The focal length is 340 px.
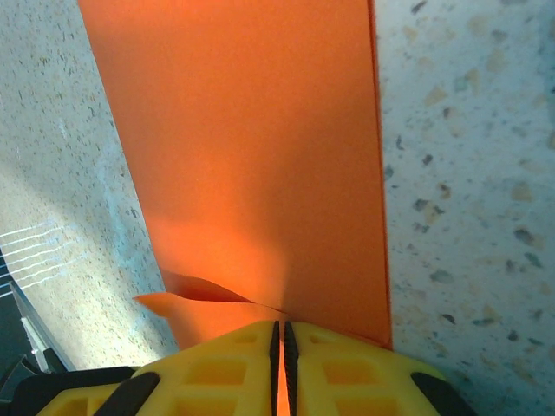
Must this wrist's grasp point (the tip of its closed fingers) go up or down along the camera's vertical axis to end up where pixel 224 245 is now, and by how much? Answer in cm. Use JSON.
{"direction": "up", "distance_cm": 2.4}

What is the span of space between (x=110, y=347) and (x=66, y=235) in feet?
0.282

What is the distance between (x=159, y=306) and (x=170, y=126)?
7.9 cm

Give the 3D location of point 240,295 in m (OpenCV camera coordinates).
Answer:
(-0.012, 0.026, 0.105)

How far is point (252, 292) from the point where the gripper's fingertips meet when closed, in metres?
0.016

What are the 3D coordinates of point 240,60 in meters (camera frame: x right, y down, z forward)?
(-0.009, -0.034, 0.076)

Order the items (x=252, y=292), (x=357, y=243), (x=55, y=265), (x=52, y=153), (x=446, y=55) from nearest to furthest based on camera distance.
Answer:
(x=446, y=55)
(x=357, y=243)
(x=252, y=292)
(x=52, y=153)
(x=55, y=265)

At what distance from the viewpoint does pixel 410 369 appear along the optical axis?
6.3cm

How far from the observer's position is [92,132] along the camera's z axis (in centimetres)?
14.7

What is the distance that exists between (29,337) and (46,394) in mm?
659

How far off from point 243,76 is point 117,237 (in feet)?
0.394

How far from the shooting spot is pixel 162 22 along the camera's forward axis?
0.297 ft

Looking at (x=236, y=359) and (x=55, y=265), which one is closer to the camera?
(x=236, y=359)

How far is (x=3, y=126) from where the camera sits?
267 millimetres

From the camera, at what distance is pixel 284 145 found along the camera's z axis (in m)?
0.075

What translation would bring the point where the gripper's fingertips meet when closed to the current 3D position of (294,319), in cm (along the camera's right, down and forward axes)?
(0.3, -0.6, -0.2)

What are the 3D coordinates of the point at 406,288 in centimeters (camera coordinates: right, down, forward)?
(2.5, 1.5, 6.5)

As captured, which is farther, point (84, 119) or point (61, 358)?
point (61, 358)

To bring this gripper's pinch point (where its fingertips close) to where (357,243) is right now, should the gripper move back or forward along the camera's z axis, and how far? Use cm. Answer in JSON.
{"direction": "back", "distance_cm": 2.3}

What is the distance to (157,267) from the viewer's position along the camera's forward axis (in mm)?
142

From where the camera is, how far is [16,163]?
275 millimetres

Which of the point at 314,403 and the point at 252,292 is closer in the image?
the point at 314,403

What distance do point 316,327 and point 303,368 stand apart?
2.0cm

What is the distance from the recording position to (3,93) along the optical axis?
0.766ft

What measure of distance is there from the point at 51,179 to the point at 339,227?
0.708 ft

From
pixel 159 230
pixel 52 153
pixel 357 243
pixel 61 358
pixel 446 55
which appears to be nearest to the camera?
pixel 446 55

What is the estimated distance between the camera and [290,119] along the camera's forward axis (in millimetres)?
72
